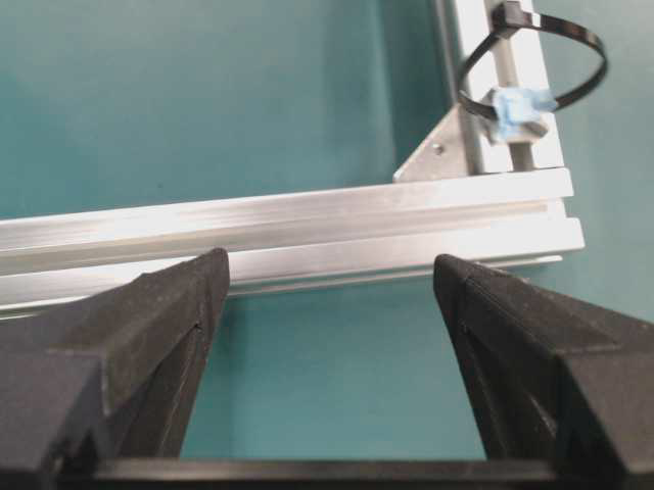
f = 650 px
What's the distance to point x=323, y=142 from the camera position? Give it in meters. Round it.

It's roughly 0.26 m from the lens.

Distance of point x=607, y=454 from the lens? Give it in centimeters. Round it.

9 cm.

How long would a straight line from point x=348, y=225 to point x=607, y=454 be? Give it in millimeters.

Estimated: 141 mm.

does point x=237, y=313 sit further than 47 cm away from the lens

no

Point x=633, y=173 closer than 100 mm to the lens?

no

